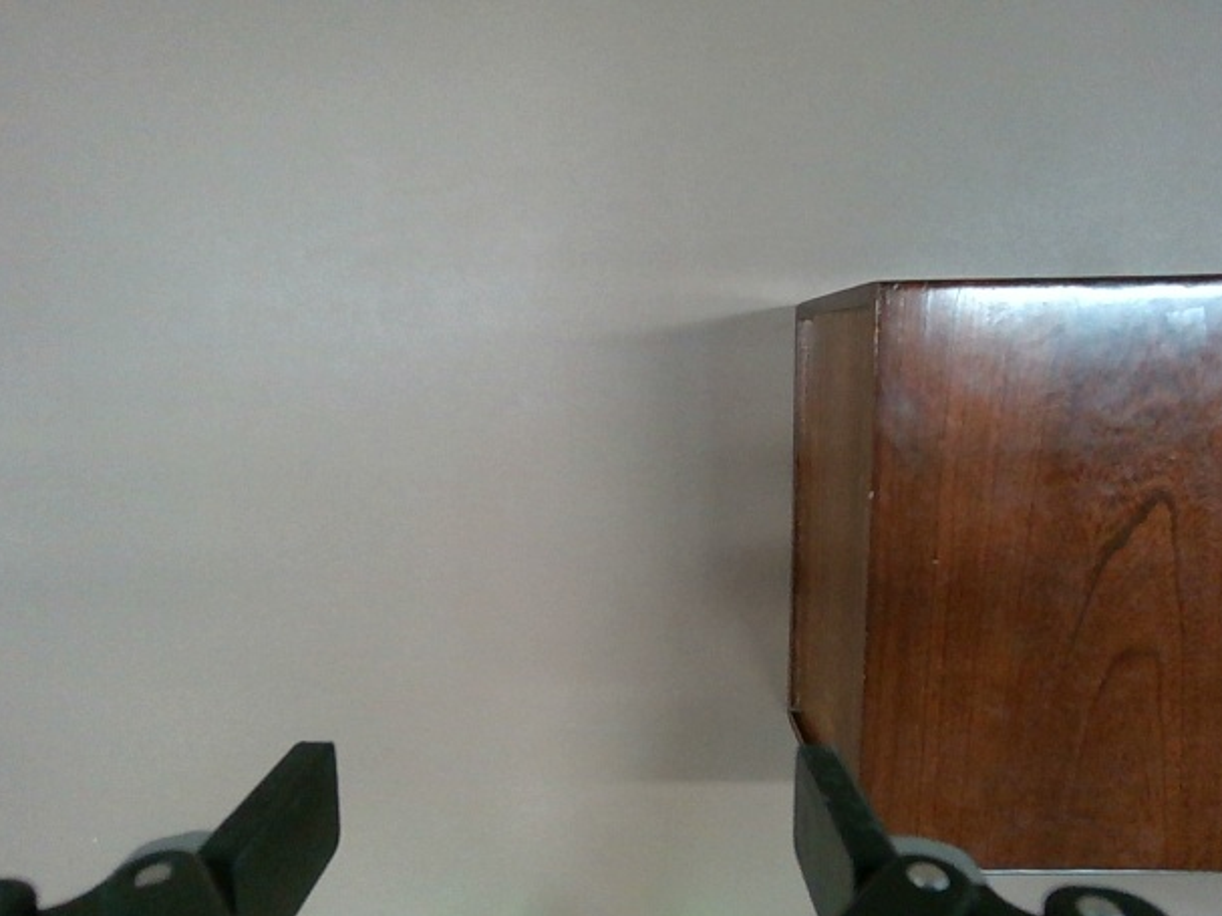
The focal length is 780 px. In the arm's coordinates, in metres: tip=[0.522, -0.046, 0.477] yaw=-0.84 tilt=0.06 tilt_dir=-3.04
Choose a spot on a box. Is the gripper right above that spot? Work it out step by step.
Box: pixel (1053, 566)
Spot straight below the gripper: (622, 488)
Offset right in the image ≈ 0.243 m
Offset up in the image ≈ -0.020 m
Image right, in the arm's axes = (cos(yaw), sin(yaw)) = (cos(-0.84), sin(-0.84)) = (0.667, -0.745)
Image up, in the arm's axes = (-sin(yaw), cos(yaw)) = (0.745, 0.667)
Move = offset right × image right + offset up × image up = 0.243 × (0.667, -0.745) + (-0.020) × (0.745, 0.667) = (0.147, -0.194) m
Target = tip + move = (0.522, -0.046) + (0.147, -0.194) = (0.669, -0.240) m
Length of the move = √(0.147² + (-0.194)²) = 0.243 m
Lined up (within 0.02 m)? 0.243 ≥ 0.02, so no
